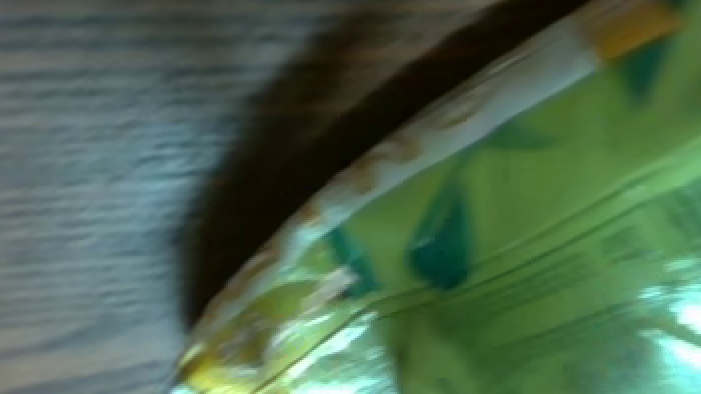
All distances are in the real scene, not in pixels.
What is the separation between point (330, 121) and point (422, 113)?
15 mm

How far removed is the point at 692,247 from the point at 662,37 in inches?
1.24

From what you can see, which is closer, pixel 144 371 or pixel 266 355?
pixel 266 355

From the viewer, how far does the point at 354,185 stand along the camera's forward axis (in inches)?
3.97

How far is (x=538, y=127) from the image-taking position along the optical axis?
96 millimetres

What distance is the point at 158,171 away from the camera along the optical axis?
106 millimetres

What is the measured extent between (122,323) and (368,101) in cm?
6.5

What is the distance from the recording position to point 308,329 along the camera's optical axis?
102mm

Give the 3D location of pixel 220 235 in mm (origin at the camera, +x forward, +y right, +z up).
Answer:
(115, -23, -7)

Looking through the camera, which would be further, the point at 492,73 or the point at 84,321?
the point at 84,321

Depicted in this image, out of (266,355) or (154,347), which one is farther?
(154,347)

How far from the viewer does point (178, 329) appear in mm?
127

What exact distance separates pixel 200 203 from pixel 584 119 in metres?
0.063

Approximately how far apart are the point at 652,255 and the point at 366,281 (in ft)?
0.142

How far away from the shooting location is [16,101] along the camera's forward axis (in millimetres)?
95

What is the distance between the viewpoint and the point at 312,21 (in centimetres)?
9.5

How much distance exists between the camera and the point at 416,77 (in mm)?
103

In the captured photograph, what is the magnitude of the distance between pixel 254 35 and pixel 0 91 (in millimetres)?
38

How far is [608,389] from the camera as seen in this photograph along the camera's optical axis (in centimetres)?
10.5

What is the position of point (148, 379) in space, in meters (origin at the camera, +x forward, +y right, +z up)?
(0.135, -0.043, -0.039)

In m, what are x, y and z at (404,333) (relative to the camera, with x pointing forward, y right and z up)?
(0.103, 0.009, -0.022)
